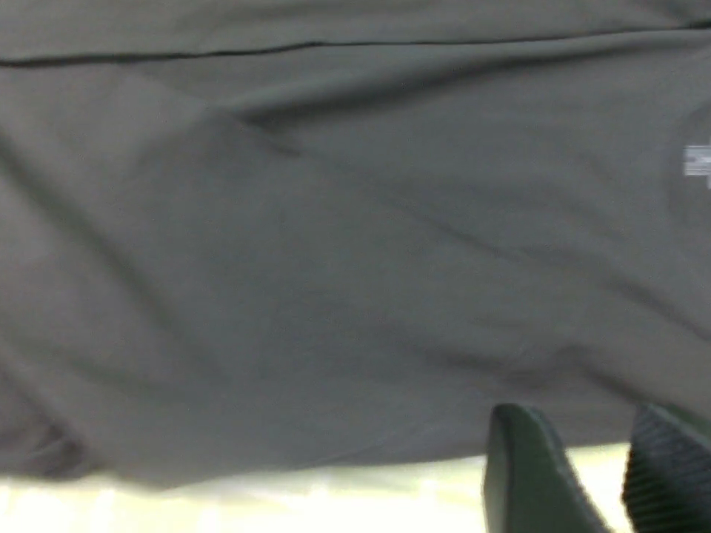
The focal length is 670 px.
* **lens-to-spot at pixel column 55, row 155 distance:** 35.2 centimeters
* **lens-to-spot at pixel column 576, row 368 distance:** 32.9 centimeters
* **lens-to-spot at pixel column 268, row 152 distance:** 35.7 centimeters
